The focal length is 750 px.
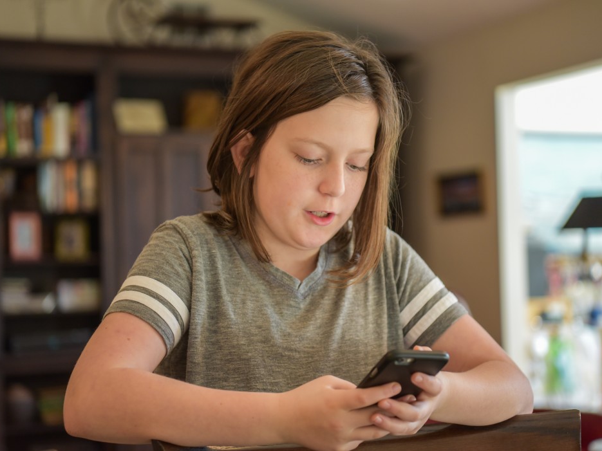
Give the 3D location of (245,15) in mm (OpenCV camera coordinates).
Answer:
(-397, -1506, 5387)

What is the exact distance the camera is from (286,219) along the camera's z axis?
1068 mm

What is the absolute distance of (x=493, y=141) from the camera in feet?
15.0

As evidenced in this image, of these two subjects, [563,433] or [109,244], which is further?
[109,244]

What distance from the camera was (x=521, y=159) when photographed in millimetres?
6710

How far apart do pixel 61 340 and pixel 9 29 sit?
6.50ft

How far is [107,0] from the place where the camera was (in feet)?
16.4

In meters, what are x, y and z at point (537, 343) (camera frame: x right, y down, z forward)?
(1.53, 0.76, 4.84)

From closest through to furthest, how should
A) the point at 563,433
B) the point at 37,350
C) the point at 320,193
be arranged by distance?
the point at 563,433 < the point at 320,193 < the point at 37,350

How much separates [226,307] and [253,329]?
5 centimetres

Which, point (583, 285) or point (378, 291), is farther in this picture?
point (583, 285)

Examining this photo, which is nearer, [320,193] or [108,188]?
[320,193]

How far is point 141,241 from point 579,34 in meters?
2.75

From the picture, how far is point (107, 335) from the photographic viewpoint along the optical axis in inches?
36.2

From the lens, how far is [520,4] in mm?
4214

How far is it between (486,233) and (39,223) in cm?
271

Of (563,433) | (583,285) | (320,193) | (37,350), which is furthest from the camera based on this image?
(583,285)

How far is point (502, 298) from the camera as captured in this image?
4.51 m

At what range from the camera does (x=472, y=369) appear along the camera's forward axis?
1.06 metres

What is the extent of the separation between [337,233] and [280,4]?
437cm

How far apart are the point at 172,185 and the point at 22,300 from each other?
1116 mm

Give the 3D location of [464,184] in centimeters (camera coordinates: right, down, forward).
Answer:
(104, -26, 478)

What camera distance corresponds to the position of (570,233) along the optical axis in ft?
20.9
